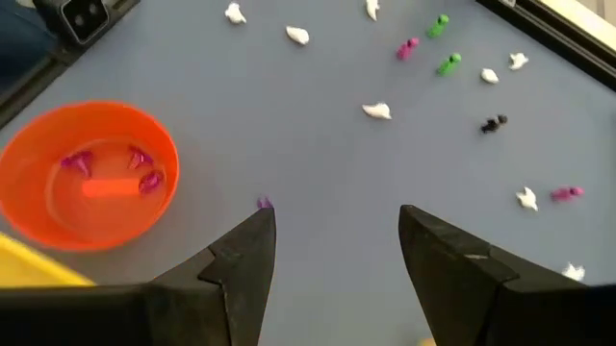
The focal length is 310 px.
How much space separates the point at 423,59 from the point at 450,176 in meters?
0.176

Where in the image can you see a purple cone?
(265, 203)

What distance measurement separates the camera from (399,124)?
1.282 feet

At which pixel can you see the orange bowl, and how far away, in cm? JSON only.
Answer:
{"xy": [89, 173], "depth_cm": 26.6}

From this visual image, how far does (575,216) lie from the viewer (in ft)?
1.406

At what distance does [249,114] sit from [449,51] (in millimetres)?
326

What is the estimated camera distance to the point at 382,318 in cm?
30.3

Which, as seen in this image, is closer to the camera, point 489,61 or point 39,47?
point 39,47

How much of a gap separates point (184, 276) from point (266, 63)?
336mm

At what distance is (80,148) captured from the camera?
0.266 meters

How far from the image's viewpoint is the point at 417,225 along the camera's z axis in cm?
9.1

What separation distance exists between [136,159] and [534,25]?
25.52 inches

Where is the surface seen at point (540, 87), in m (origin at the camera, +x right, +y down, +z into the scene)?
(0.379, -0.137, 0.504)

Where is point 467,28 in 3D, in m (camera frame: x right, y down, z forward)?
(0.257, -0.231, 0.499)

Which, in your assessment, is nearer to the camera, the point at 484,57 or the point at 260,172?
the point at 260,172

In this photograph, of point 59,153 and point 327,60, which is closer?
point 59,153

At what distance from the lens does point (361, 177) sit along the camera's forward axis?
34.9 cm

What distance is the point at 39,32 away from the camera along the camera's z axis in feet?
0.975

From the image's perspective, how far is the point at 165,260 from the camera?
0.870 feet
